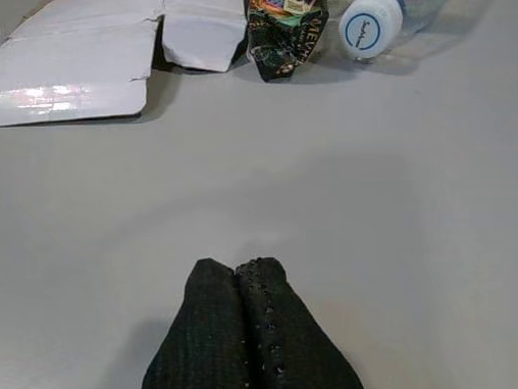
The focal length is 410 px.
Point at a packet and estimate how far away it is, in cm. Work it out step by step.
Location: (286, 28)
Edges: (248, 40), (317, 40)
Apparent size = 317 − 248 = 69 px
True size ≈ 3.6 cm
Distance = focal length × true size / apparent size = 410 × 3.6 / 69 = 21.4 cm
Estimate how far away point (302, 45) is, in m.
0.206
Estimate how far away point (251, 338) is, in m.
0.071
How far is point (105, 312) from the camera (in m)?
0.131
